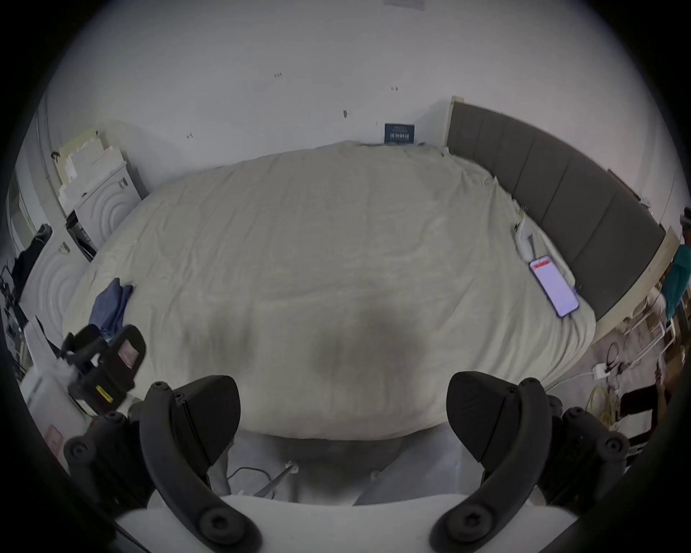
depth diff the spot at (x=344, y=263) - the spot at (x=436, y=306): 71 mm.
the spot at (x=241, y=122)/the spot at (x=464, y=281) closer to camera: The spot at (x=464, y=281).
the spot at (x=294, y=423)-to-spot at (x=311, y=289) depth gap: 134 mm.
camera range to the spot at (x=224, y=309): 350 mm.
